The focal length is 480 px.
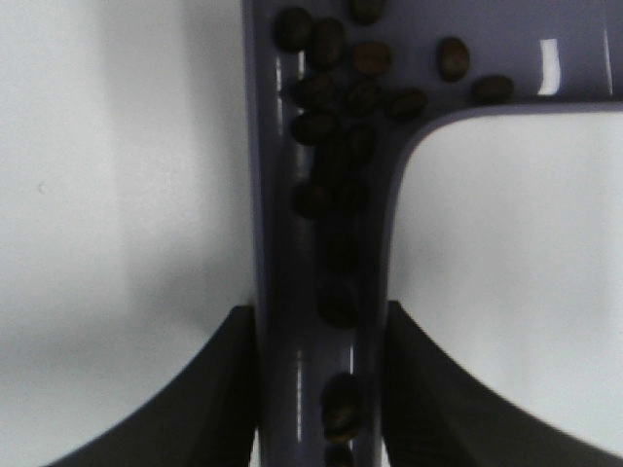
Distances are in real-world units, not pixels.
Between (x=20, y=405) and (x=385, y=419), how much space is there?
9.4 cm

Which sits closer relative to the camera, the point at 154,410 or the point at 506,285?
the point at 154,410

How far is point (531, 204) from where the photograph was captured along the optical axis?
0.135 m

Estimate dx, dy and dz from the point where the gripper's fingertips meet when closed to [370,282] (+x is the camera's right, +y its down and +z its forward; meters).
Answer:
(0.017, -0.013, 0.009)

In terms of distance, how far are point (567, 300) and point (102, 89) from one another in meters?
0.138

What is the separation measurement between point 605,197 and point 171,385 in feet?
0.410

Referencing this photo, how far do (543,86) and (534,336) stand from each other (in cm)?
7.2

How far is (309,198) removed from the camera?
4.74 inches

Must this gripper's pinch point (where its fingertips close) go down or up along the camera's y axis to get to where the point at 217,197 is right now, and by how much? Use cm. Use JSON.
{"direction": "up", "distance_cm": 3.5}

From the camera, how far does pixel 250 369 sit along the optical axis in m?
0.106

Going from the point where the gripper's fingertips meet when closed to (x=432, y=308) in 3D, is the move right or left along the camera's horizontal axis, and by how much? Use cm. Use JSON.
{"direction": "right", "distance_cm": 3.5}

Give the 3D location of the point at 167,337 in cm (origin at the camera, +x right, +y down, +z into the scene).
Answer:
(-3.7, 3.3, 12.8)

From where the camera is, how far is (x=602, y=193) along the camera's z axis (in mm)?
137

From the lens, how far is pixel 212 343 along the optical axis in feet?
0.318

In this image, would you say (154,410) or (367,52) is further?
(367,52)

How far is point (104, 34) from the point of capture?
0.111 metres

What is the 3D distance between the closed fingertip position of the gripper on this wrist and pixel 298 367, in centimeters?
1.4

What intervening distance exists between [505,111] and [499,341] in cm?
6.6

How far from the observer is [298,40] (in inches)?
4.49

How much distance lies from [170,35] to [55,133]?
3.6cm

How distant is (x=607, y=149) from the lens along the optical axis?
134mm

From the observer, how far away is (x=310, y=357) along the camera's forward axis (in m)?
0.130

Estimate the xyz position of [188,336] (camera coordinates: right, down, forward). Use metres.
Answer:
(-0.032, 0.033, 0.128)

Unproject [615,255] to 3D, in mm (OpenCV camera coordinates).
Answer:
(89, 13, 141)
